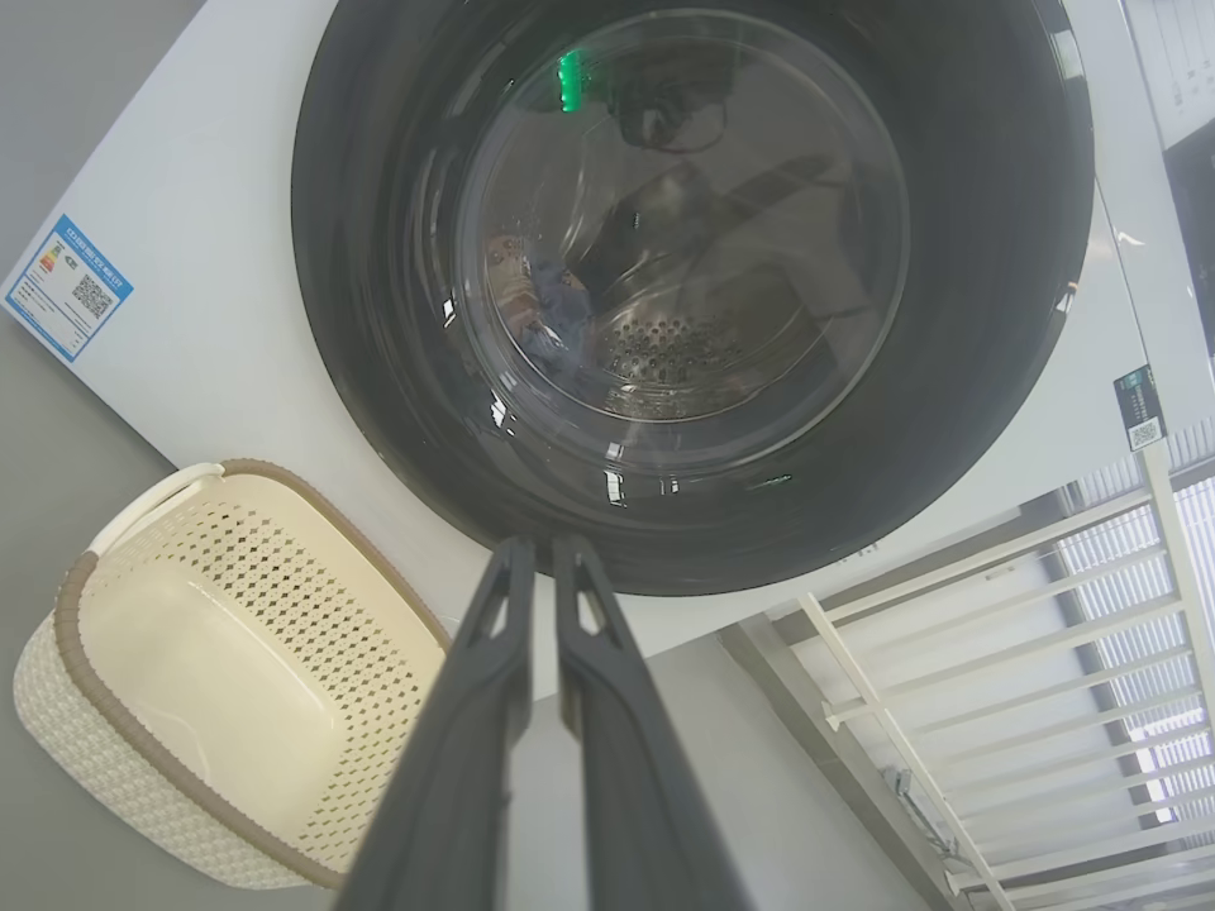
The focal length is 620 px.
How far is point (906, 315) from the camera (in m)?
0.397
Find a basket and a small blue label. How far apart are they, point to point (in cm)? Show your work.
Basket: at (232, 659), depth ≈ 53.8 cm
Small blue label: at (68, 292), depth ≈ 46.6 cm
Difference in the image plane ≈ 32.0 cm
Depth difference = 53.8 - 46.6 = 7.2 cm
Distance = sqrt(difference in the image plane^2 + depth difference^2) = sqrt(32.0^2 + 7.2^2) = 32.8 cm
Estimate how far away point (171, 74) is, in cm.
37.6
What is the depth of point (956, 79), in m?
0.317
